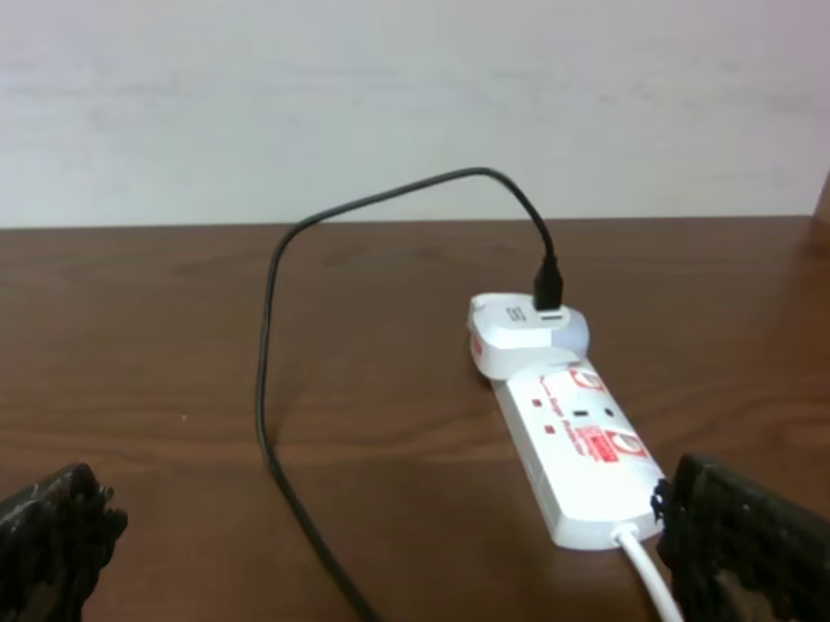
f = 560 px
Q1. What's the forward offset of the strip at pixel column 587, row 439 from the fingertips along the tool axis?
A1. 17.1 centimetres in the pointing direction.

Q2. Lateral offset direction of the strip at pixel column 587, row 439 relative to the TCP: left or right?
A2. For the strip at pixel column 587, row 439, it's right.

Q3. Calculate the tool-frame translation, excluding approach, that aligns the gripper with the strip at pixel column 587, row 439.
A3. Go 11.2 centimetres right and 11.6 centimetres down.

